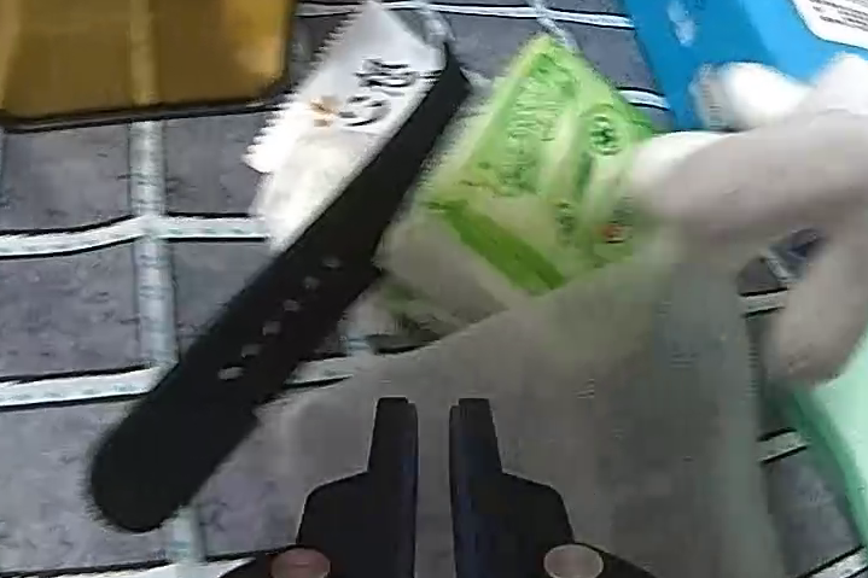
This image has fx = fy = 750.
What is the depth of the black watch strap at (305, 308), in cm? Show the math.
Actual span ≈ 2.1 cm
Endpoints: (259, 269), (334, 334)
Apparent span = √((334 − 259)² + (334 − 269)²) = 99 px
Distance = focal length × actual span / apparent span = 750 × 2.1 / 99 = 15.9 cm
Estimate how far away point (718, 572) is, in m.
0.151
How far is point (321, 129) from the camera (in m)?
0.187
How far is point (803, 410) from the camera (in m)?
0.173
